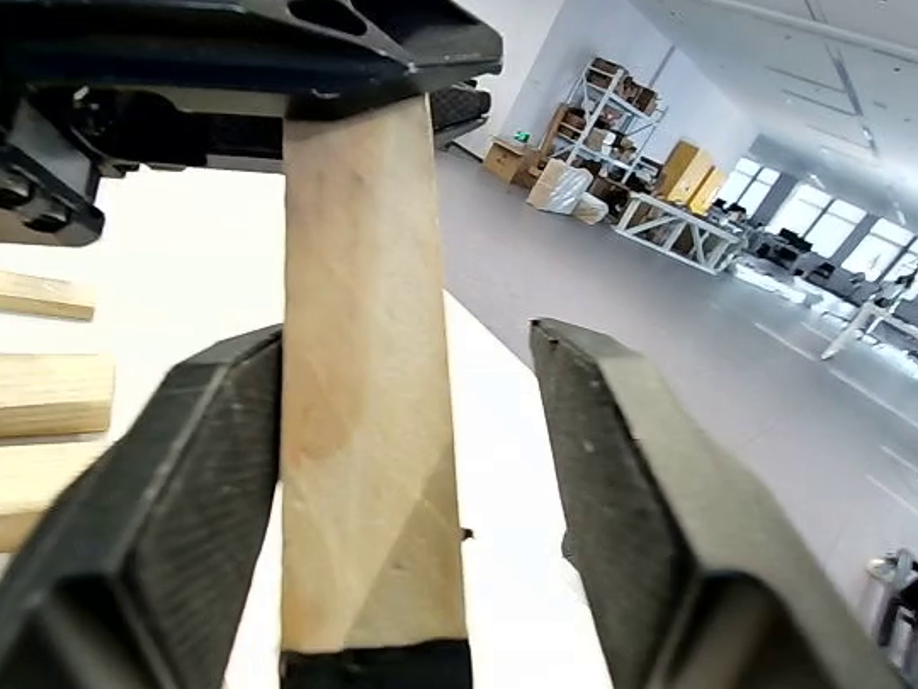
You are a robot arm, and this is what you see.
Longest side of the wooden bar — how long?
A: 4.1 cm B: 8.4 cm
B
the wooden bar how wide
A: 5.3 cm B: 2.7 cm C: 7.5 cm D: 3.8 cm
B
